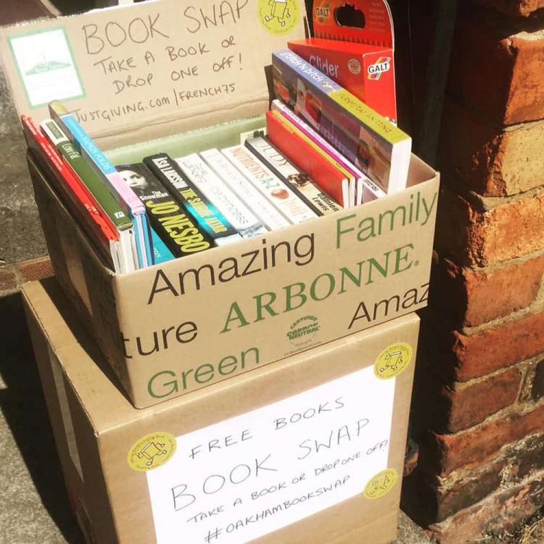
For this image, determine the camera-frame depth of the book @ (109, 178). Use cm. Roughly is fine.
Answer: Approximately 106 centimeters.
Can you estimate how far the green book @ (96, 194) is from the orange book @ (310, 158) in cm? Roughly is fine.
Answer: ~25 centimeters
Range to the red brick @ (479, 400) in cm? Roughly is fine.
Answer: Depth: 144 centimeters.
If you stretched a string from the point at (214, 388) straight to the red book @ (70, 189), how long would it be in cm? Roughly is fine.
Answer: Somewhere around 25 centimeters.
